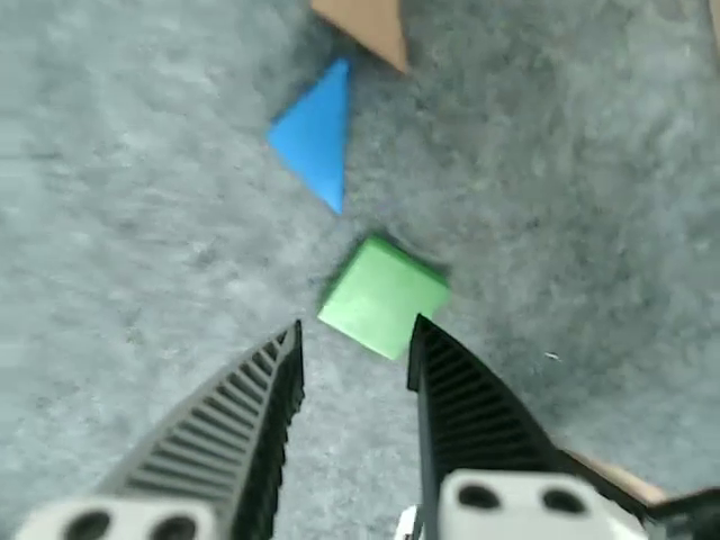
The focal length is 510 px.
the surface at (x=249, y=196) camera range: 181 mm
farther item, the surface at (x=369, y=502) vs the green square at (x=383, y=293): the surface at (x=369, y=502)
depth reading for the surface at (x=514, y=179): 176 mm
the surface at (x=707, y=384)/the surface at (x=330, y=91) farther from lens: the surface at (x=707, y=384)
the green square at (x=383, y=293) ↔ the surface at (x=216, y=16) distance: 106 mm
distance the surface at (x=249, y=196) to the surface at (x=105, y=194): 52 mm
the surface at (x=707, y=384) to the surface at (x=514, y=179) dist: 116 mm
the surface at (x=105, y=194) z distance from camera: 182 mm
